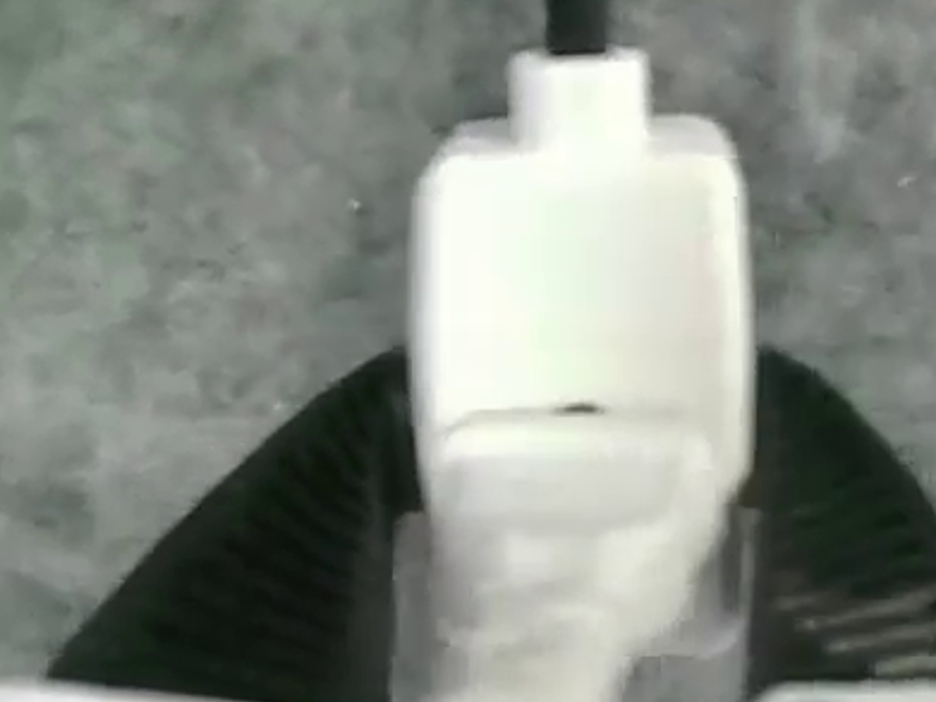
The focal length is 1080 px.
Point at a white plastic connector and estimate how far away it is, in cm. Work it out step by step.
Location: (580, 329)
Opposite edges: (415, 410), (750, 410)
Span in pixels = 750 − 415 = 335 px
Actual span ≈ 3.2 cm
Depth = focal length × actual span / span in pixels = 1080 × 3.2 / 335 = 10.3 cm
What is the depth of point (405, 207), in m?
0.101
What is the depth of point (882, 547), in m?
0.093
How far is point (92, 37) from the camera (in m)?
0.092
